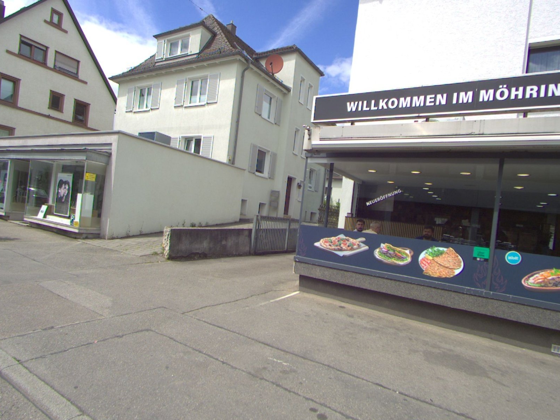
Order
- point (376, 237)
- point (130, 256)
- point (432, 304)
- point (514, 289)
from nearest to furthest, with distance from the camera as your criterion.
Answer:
point (514, 289) → point (432, 304) → point (376, 237) → point (130, 256)

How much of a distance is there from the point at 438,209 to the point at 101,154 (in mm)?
13061

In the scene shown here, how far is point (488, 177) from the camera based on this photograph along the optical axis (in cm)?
672

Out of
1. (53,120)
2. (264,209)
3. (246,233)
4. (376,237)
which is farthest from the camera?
(53,120)

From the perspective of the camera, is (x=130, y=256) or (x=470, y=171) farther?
(x=130, y=256)

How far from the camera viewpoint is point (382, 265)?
5.86m

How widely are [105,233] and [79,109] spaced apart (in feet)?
68.8

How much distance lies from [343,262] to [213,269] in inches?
134

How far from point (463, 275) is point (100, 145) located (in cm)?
1024

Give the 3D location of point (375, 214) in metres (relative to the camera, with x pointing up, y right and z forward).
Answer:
(-0.12, 2.68, 9.81)

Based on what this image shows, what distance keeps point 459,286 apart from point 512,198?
23.8 feet

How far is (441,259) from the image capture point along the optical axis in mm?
5419

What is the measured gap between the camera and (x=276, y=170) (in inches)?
748

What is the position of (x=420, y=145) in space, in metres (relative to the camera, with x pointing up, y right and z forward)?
(0.94, 2.13, 5.31)

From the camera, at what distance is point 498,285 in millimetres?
4990

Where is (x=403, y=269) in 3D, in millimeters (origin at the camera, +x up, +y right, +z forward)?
(-941, 2029, 5691)

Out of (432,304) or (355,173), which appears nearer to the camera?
(432,304)

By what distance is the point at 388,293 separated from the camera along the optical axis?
227 inches

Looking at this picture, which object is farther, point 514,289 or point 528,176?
point 528,176

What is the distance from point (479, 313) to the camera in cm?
508

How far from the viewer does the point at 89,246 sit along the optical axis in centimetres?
902

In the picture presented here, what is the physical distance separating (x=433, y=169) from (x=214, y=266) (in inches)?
210

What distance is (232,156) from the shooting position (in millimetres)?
15820
